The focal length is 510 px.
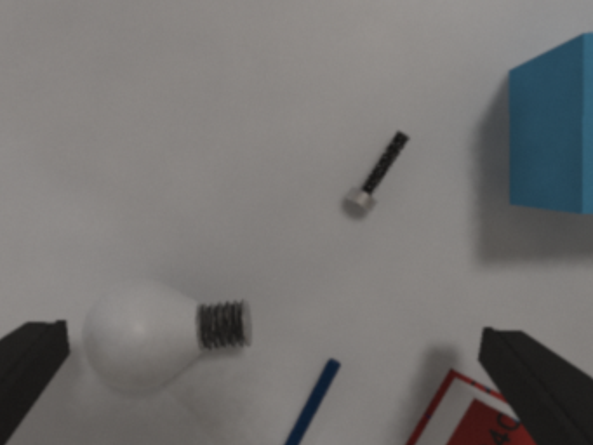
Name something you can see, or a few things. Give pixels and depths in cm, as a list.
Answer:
- bolt (378, 172): 13.0 cm

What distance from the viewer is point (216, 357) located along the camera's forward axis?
139mm

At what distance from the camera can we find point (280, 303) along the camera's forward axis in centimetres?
13.8

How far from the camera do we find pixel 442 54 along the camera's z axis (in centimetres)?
13.2

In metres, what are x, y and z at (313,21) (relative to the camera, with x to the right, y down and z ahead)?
(0.004, -0.051, 0.131)

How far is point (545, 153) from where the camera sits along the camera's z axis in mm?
115

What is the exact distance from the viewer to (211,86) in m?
0.133

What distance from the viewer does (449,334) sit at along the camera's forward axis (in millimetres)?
139

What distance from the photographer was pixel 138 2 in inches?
5.16

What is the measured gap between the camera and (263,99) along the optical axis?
0.133 m
